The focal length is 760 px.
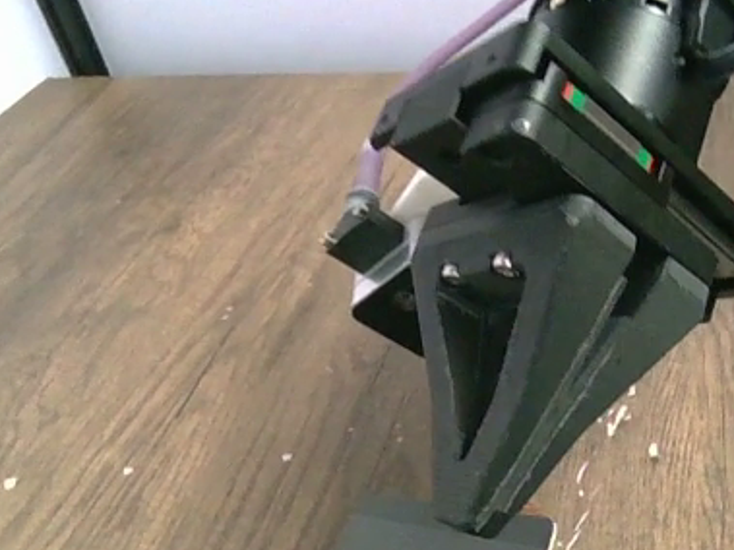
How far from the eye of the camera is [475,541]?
172mm

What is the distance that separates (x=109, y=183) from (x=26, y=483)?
31.3 centimetres

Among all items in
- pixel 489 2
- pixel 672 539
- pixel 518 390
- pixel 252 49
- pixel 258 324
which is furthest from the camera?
pixel 252 49

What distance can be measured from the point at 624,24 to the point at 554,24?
0.74 inches

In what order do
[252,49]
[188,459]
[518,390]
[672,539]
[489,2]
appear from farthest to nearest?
[252,49] → [489,2] → [188,459] → [672,539] → [518,390]

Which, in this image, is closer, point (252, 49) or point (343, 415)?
point (343, 415)

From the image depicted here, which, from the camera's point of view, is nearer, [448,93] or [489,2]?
[448,93]

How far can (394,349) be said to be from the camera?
17.00 inches

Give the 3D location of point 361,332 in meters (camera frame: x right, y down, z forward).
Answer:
(-0.003, 0.034, 0.449)

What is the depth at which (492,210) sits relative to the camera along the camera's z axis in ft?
0.628

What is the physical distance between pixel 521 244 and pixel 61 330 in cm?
40.9

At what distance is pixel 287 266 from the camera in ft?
1.691

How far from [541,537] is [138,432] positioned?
0.310m

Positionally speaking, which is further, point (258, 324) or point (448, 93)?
point (258, 324)

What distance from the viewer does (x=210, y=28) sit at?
0.834 m

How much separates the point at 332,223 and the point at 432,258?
34.4 cm

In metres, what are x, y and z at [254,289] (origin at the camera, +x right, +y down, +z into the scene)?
(-0.072, 0.010, 0.502)

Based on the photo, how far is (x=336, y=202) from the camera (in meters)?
0.566

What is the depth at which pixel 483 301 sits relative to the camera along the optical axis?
0.203 metres

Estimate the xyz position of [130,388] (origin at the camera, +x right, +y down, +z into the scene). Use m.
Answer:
(-0.137, 0.067, 0.450)

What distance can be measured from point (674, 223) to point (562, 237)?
0.033m

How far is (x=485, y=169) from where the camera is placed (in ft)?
0.574

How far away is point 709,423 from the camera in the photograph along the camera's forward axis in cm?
35.0
